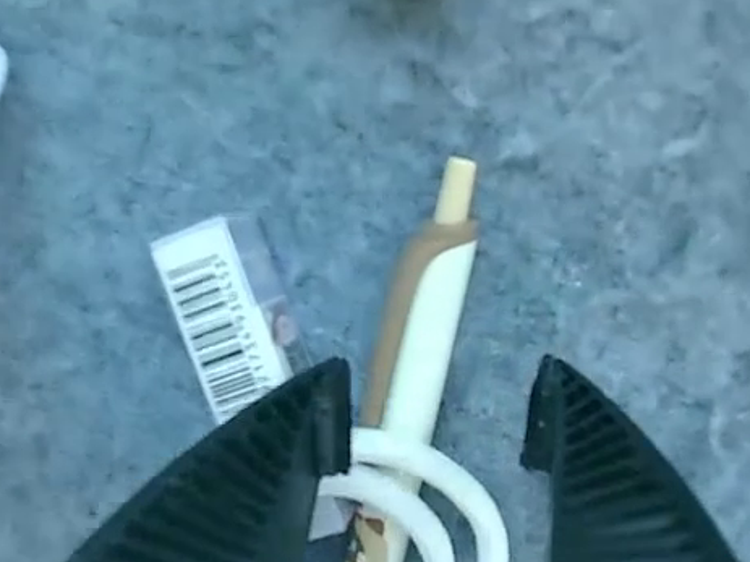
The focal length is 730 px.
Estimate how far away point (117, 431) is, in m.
0.154
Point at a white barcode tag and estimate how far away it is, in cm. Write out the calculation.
Pixel: (224, 306)
Opposite edges: (182, 334), (284, 294)
Apparent span = √((284 - 182)² + (334 - 294)²) = 110 px
Actual span ≈ 2.0 cm
Depth = focal length × actual span / apparent span = 730 × 2.0 / 110 = 13.3 cm
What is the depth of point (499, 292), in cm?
13.4
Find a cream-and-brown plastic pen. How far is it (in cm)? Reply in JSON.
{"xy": [415, 324], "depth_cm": 13.0}
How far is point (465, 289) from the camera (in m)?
0.131
